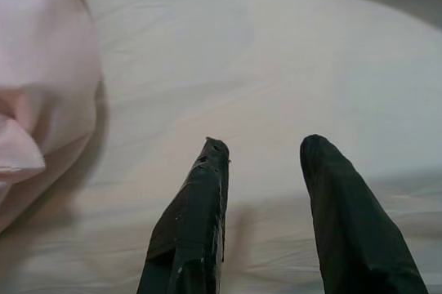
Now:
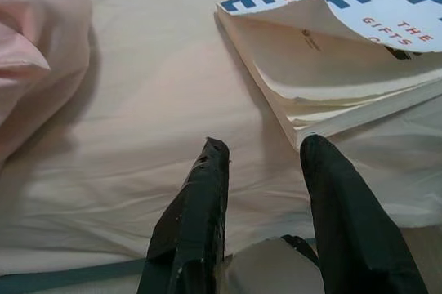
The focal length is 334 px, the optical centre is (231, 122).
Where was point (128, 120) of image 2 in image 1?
[137, 189]
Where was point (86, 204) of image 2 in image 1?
[88, 278]
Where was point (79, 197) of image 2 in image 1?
[81, 271]
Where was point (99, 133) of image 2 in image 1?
[104, 204]
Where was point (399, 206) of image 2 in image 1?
[437, 274]
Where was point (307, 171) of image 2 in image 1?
on the gripper
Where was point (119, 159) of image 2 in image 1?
[126, 233]
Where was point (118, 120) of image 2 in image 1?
[125, 189]
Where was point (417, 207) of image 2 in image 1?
out of view
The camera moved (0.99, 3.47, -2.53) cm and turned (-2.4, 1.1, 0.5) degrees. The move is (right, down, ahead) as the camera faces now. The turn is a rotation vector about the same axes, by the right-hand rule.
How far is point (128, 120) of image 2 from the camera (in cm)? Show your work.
Same point in image 1: (137, 189)
Lens distortion: small
Without the rotation = (137, 189) rotated by (2.4, -1.1, -0.5) degrees = (131, 176)
Parallax in y = 176 - 120 = 56 px
Pixels from centre = 176 - 122 = 54 px
Depth = (focal length * move down - pixels from centre * move ahead) / parallax = (334 * 3.47 - 54 * (-2.53)) / 56 = (1158.98 - (-136.62)) / 56 = 1295.6 / 56 = 23.1 cm
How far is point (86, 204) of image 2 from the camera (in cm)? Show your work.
Same point in image 1: (88, 278)
Lens distortion: small
Without the rotation = (88, 278) rotated by (2.4, -1.1, -0.5) degrees = (84, 264)
Parallax in y = 264 - 204 = 60 px
Pixels from centre = 264 - 122 = 142 px
Depth = (focal length * move down - pixels from centre * move ahead) / parallax = (334 * 3.47 - 142 * (-2.53)) / 60 = (1158.98 - (-359.26)) / 60 = 1518.24 / 60 = 25.3 cm
